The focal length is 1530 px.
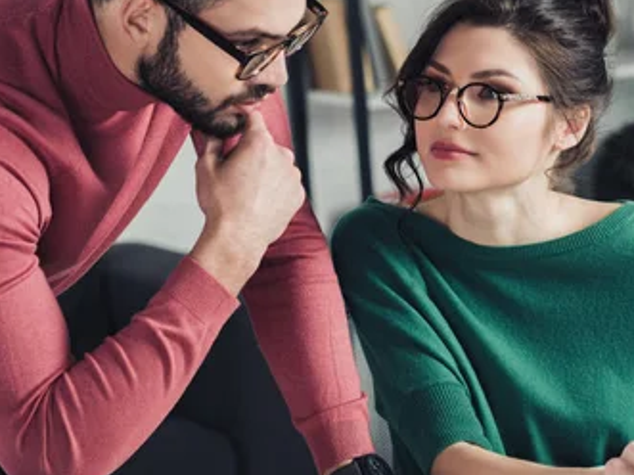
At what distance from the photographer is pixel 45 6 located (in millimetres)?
1503

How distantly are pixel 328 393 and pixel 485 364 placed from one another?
0.20 metres

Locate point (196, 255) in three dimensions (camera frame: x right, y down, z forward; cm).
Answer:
(-12, 2, 150)

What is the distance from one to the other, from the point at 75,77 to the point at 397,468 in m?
0.62

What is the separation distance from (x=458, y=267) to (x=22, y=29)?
23.8 inches

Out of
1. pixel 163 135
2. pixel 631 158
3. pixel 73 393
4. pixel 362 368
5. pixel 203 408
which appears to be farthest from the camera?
pixel 631 158

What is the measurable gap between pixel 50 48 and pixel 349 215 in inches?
20.2

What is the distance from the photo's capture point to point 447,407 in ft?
5.52

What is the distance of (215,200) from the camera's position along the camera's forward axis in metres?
1.53

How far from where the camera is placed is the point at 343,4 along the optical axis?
366 centimetres

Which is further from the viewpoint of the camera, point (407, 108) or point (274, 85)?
point (407, 108)

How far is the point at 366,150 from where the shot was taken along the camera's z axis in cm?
360

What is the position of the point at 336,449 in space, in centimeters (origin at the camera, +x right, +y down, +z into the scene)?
(2, 23, 165)

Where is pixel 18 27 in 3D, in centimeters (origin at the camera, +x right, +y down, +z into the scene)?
(-29, -20, 148)

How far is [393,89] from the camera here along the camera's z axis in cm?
182

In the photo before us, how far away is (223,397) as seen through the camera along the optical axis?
123 inches

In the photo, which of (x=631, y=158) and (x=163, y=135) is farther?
(x=631, y=158)

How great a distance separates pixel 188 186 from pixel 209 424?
0.87m

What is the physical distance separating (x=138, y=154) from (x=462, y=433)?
1.52 feet

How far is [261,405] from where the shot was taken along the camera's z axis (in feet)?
9.94

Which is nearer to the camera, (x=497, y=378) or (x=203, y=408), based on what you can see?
(x=497, y=378)

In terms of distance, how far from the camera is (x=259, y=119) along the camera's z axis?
5.14 ft

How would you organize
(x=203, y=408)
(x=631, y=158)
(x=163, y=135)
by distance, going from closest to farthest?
(x=163, y=135), (x=203, y=408), (x=631, y=158)
